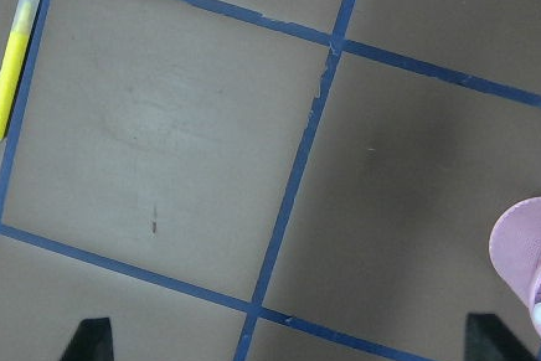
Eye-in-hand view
What's the remaining forward stroke to the yellow pen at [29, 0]? Reply in plain English.
Approximately 323 millimetres.
is the yellow pen left of the jaws
yes
